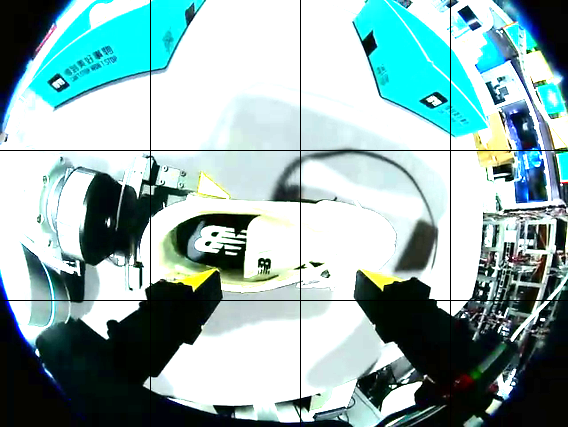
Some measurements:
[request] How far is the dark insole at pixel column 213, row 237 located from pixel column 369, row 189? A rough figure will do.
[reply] 23cm
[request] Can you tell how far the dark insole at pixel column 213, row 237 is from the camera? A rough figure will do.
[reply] 18cm
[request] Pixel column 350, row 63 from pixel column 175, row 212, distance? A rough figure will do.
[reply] 40cm
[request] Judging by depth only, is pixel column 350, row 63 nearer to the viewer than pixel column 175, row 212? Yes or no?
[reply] no
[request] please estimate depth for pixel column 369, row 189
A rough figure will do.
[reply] 28cm
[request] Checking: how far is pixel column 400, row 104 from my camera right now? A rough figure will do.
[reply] 31cm
